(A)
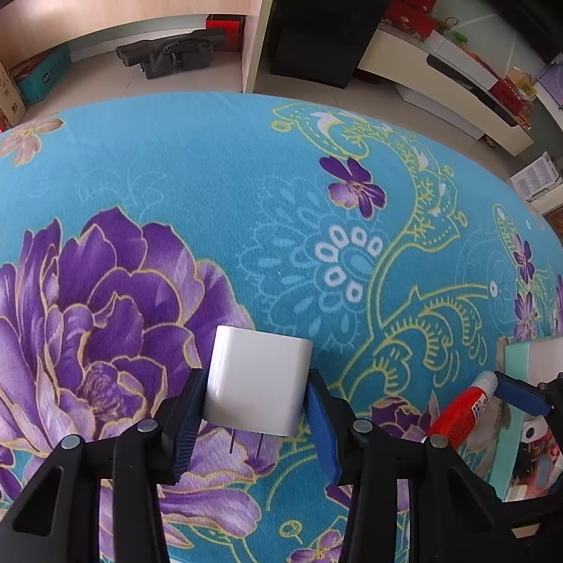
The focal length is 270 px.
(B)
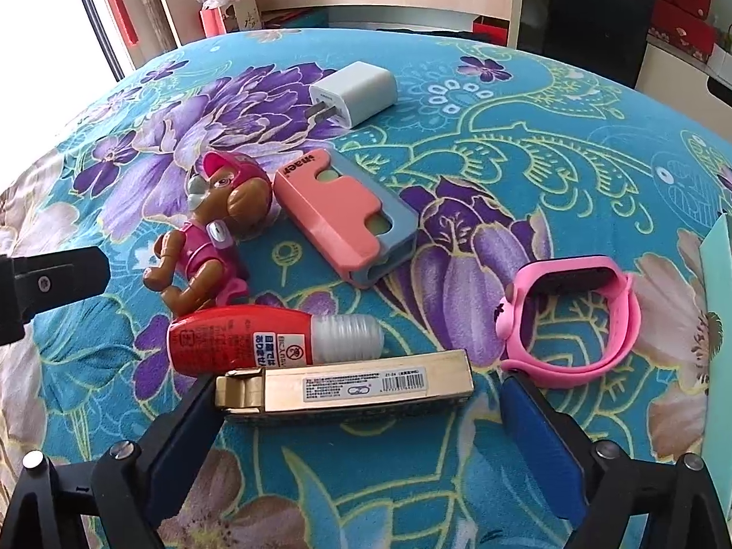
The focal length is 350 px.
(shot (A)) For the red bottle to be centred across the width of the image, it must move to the left.
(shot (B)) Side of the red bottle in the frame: left.
